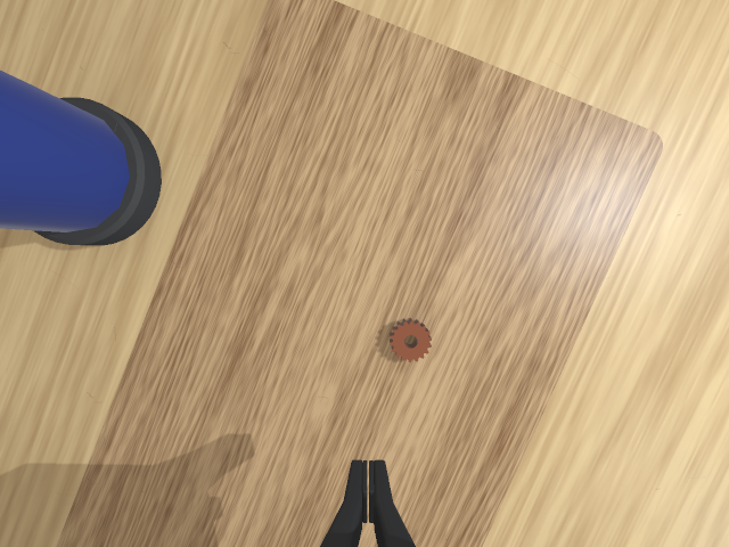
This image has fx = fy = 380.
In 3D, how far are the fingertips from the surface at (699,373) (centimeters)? 23.0
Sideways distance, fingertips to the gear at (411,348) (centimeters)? 2.7 right
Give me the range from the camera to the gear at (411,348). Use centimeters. 23.6
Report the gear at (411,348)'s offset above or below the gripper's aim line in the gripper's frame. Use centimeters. 2.2 up
